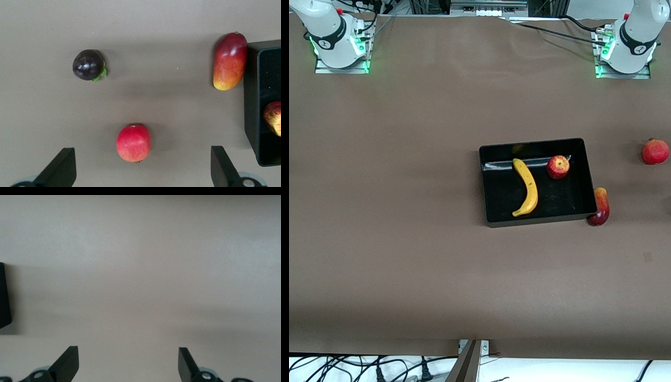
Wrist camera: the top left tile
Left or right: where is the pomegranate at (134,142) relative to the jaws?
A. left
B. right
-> A. left
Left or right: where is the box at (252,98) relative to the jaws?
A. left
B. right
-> B. right
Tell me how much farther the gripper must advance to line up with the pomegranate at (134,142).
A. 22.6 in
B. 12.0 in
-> B. 12.0 in
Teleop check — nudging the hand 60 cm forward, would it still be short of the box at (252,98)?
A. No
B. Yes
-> A. No
